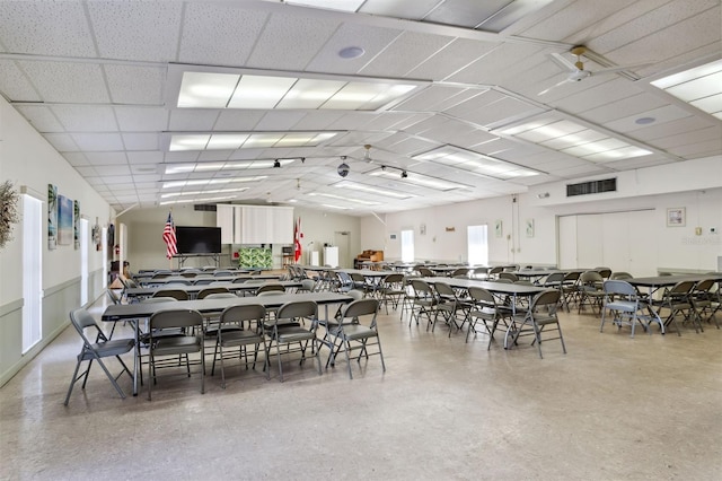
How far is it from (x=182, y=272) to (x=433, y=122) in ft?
23.3

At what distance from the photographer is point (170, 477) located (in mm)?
2393

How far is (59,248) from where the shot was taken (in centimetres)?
617

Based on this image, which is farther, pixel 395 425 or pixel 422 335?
pixel 422 335

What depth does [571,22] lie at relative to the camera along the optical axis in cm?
371

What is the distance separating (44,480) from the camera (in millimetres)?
2375

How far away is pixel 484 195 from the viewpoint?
13352 millimetres

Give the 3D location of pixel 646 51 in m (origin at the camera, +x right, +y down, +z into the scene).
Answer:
(2.94, -1.94, 4.27)

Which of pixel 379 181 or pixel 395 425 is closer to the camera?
pixel 395 425

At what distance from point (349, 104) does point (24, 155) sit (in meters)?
3.91

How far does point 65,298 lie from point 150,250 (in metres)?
11.3

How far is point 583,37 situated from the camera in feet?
13.2

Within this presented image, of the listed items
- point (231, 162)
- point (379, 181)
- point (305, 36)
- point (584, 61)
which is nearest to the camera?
point (305, 36)

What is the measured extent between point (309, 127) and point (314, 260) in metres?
14.3

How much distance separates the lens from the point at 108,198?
11641mm

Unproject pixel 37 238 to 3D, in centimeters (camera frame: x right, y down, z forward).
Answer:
(-406, -2, 521)

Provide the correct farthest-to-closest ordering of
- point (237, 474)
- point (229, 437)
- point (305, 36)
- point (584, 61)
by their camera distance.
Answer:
point (584, 61) → point (305, 36) → point (229, 437) → point (237, 474)

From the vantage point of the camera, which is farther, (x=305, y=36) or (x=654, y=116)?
(x=654, y=116)

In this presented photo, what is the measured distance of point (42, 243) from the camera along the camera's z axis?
207 inches

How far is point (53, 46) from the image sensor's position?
3.11 meters

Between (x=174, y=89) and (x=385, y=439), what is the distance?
3.85 metres

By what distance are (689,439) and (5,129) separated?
20.4 feet

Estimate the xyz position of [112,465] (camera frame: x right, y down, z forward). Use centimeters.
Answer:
(-151, 136, 252)
